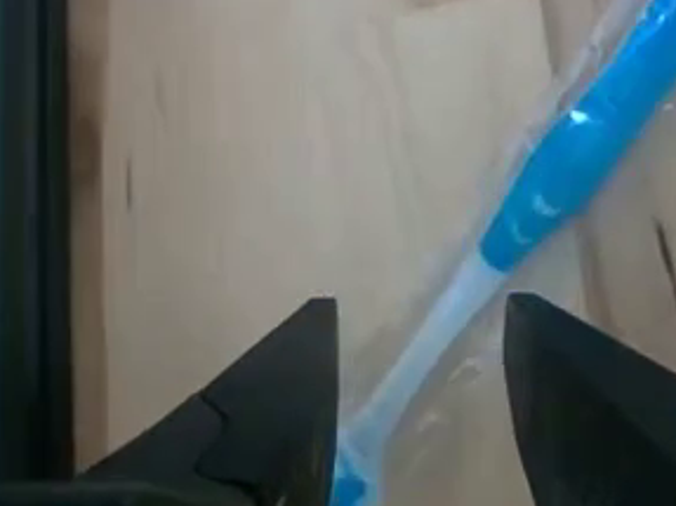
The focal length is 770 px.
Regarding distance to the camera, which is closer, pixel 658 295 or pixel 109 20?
pixel 658 295

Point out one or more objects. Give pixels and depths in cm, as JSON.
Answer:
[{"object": "toothbrushes", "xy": [634, 116], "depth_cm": 11.3}]

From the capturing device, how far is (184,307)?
137mm

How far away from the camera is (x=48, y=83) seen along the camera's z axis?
5.86 inches

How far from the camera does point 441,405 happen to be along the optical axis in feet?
0.398

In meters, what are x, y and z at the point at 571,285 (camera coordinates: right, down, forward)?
(0.036, 0.005, 0.117)

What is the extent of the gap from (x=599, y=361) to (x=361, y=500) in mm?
55

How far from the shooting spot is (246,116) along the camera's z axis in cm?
13.7

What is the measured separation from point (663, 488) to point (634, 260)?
0.186ft

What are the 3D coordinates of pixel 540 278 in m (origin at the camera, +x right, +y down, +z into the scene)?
(0.032, 0.004, 0.118)

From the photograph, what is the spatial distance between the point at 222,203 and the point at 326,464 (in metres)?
0.060

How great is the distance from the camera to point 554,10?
0.398 feet

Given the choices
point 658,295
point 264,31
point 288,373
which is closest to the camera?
point 288,373

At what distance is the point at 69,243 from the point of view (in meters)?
0.146

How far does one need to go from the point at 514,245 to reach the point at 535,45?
34 mm

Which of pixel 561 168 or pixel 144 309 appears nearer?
pixel 561 168

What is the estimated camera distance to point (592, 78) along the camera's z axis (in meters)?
0.117

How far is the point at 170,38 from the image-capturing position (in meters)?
0.144
